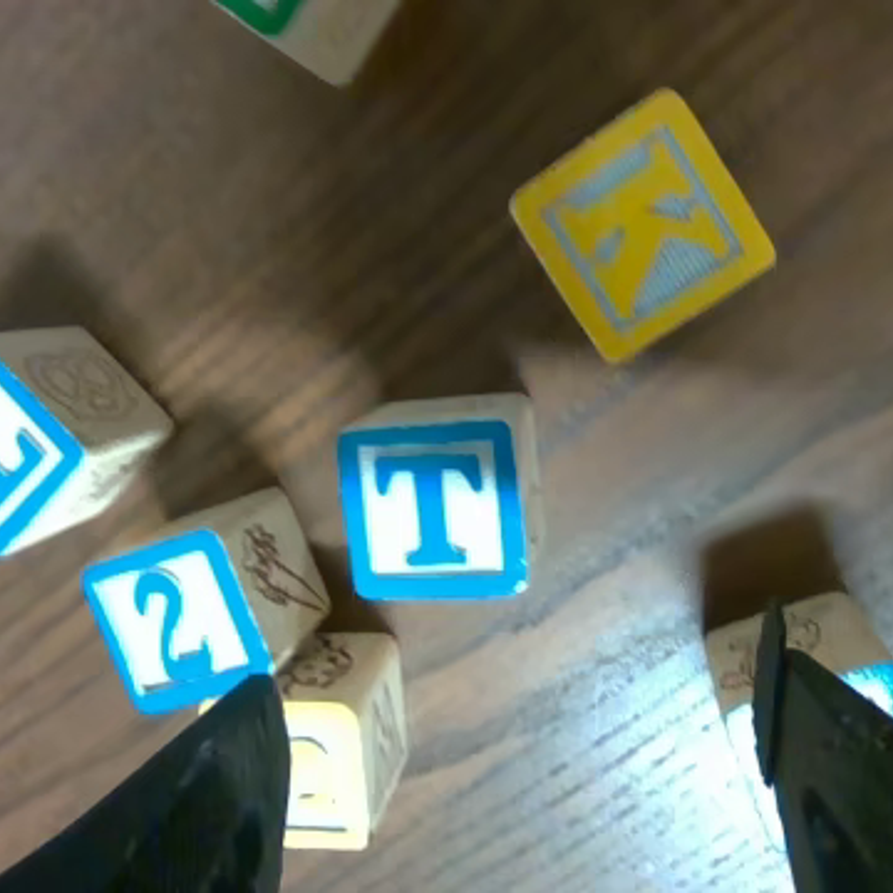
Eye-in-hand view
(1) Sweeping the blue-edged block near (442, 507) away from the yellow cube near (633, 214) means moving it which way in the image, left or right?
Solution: left
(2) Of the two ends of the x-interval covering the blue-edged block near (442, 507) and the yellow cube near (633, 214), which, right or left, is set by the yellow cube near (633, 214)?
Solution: right
